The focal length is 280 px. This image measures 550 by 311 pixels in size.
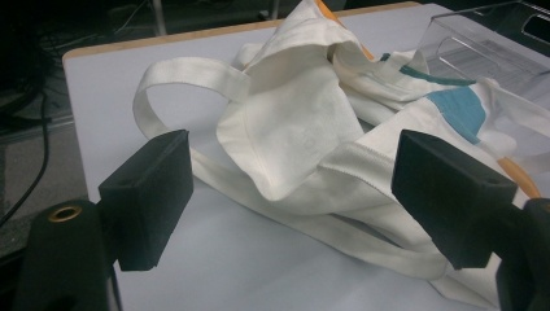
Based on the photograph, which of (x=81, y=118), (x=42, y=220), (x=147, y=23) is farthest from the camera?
(x=147, y=23)

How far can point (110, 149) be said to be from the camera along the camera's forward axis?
0.913ft

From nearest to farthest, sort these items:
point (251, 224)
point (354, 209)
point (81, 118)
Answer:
1. point (354, 209)
2. point (251, 224)
3. point (81, 118)

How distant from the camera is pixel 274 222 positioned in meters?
0.247

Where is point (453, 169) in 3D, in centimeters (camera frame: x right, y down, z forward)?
(5.1, 0.4, 7.9)

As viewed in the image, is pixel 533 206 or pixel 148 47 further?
pixel 148 47

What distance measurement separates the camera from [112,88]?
340 mm

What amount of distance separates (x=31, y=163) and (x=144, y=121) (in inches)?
42.82

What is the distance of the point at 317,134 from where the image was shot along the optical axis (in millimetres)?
235

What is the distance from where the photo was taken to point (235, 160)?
224 millimetres

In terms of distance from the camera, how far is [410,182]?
0.097 m

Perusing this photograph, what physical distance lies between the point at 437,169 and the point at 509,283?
0.033 metres

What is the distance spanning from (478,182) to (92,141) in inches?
12.47

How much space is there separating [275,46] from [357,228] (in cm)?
17.3

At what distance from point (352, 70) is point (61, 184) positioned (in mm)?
1062

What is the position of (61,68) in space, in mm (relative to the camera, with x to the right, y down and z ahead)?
(-1050, -431, 1378)

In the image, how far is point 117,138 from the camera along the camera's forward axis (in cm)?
28.9

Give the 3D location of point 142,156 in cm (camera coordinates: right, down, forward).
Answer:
(-4.0, 0.0, 8.4)

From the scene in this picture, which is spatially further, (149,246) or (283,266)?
(283,266)

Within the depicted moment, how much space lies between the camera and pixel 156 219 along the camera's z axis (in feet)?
0.256

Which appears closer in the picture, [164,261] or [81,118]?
[164,261]

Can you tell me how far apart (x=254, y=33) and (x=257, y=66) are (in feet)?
0.892

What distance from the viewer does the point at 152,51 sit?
0.405 metres
